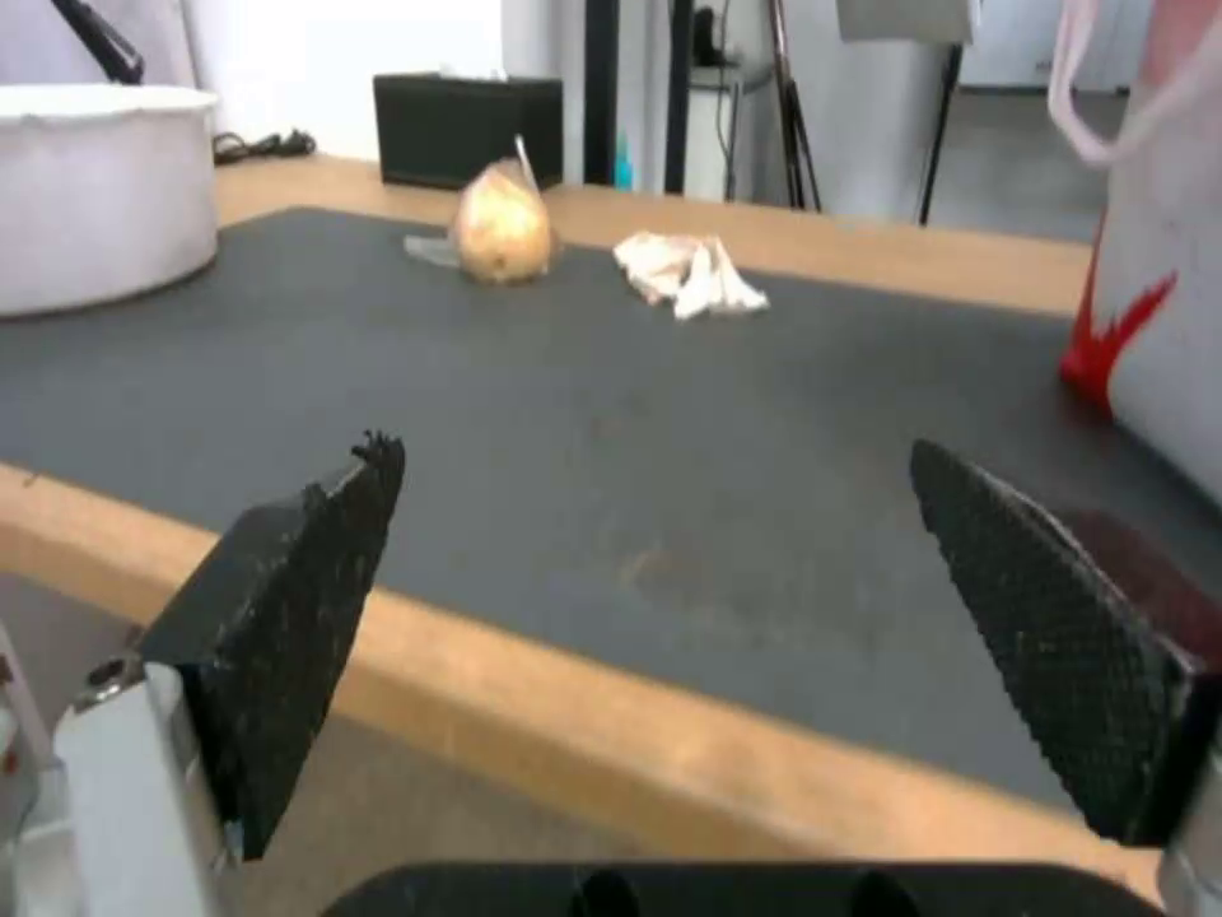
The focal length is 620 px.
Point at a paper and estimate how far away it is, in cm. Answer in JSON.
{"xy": [686, 273], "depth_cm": 49.0}
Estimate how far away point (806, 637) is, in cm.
21.7
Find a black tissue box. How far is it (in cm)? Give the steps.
Position in the image: (466, 112)
Edge pixels: (377, 131), (561, 131)
Apparent size = 561 - 377 = 184 px
Actual size ≈ 23.7 cm
Depth = focal length × actual size / apparent size = 620 × 23.7 / 184 = 79.9 cm
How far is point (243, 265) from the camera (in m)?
0.485
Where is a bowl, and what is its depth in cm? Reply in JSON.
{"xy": [102, 192], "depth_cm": 40.4}
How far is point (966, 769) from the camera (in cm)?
17.6
